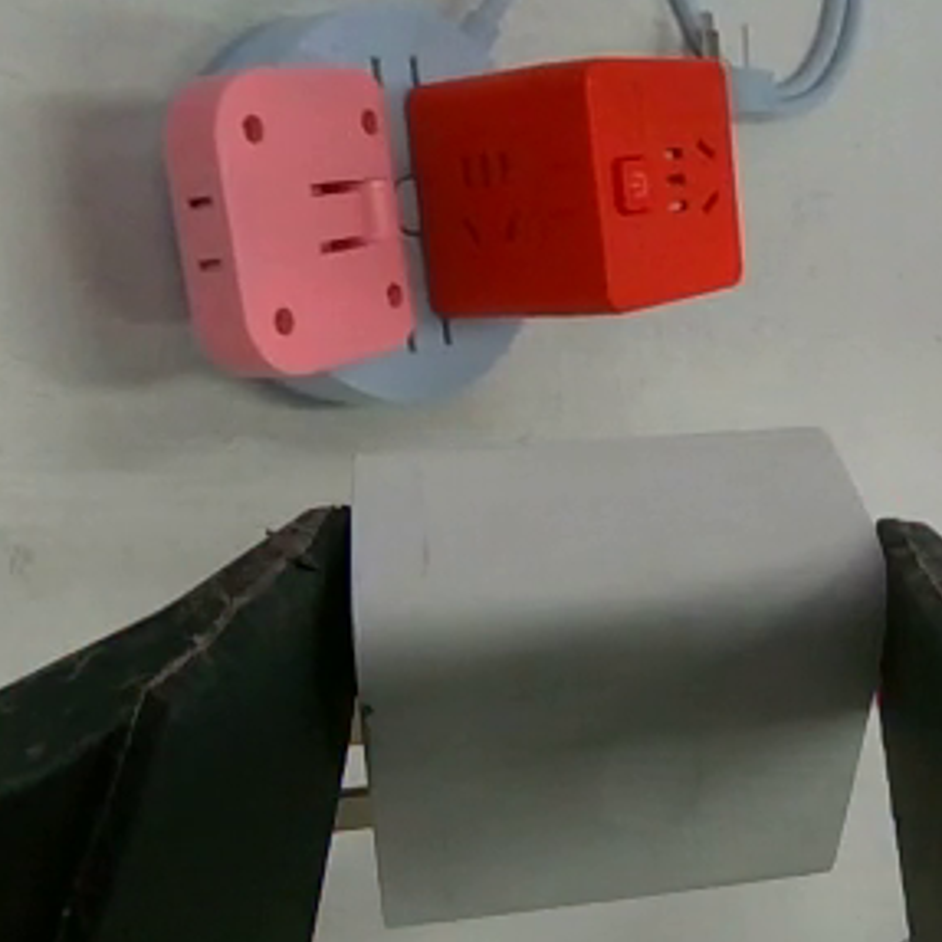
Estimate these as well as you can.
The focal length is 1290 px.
Asked which side of the red cube socket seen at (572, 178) the plug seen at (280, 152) is on, which answer would be a lie, left or right? Answer: right
Always grabbing the leftmost remaining item in view, which of the red cube socket or the plug gets picked second? Answer: the red cube socket
